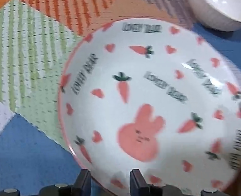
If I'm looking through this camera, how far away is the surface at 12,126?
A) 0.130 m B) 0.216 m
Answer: B) 0.216 m
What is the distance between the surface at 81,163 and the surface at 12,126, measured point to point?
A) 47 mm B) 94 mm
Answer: B) 94 mm
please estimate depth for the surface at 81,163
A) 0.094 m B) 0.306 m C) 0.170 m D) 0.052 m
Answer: C) 0.170 m
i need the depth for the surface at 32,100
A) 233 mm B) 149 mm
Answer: A) 233 mm
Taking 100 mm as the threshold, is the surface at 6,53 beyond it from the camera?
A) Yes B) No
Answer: A) Yes
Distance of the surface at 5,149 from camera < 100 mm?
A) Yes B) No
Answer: B) No
